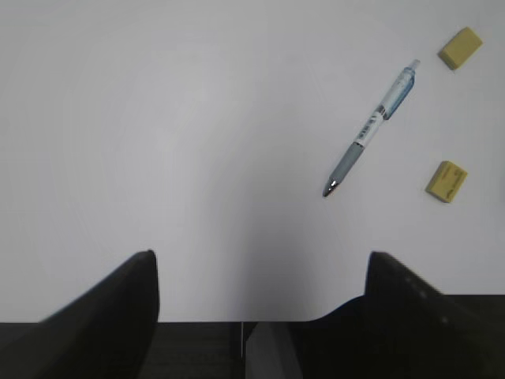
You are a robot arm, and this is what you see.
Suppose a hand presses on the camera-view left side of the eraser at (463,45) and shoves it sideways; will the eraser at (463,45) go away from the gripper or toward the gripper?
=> Away from the gripper
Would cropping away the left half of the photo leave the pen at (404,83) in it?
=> Yes
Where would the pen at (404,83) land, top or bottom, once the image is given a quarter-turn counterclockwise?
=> Top
